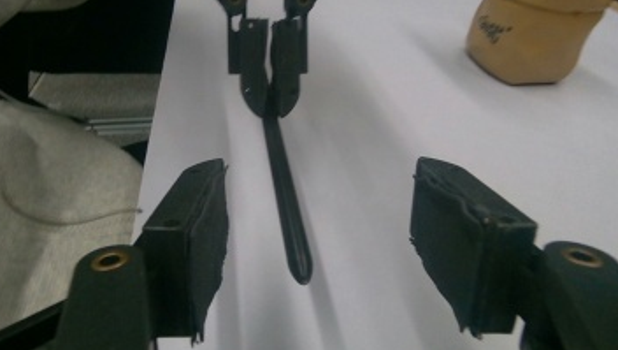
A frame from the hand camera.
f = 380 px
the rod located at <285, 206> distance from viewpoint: 5.1 inches
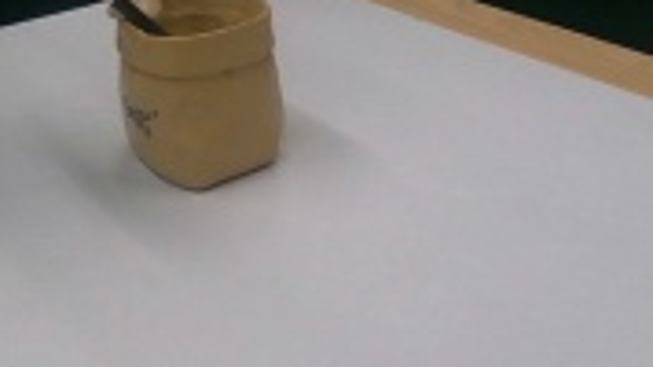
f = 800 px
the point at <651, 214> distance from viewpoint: 13.5 inches
